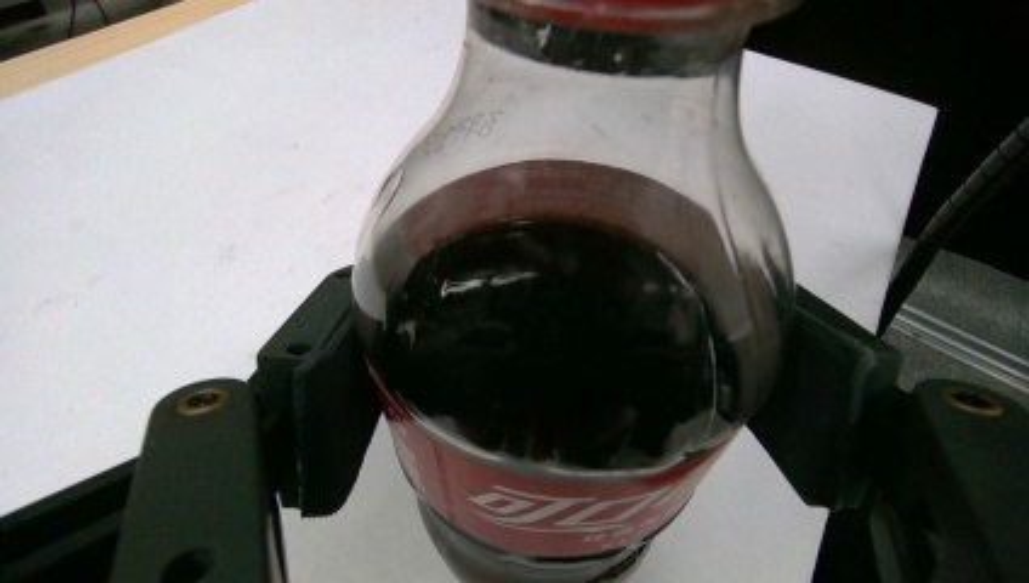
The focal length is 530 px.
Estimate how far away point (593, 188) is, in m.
0.065
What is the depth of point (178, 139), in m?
0.312
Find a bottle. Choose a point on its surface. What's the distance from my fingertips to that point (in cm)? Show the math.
Where the fingertips would meet: pixel (561, 301), depth: about 11.2 cm
Bottle: pixel (573, 278), depth: about 6.7 cm
Forward = object depth - fingertip depth = 6.7 - 11.2 = -4.5 cm
Right of the fingertips: about -0.2 cm
Down from the fingertips: about -0.4 cm
Total distance = sqrt(forward^2 + right^2 + down^2) = sqrt((-4.5)^2 + (-0.2)^2 + (-0.4)^2) = 4.5 cm
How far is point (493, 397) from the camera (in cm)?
7.0
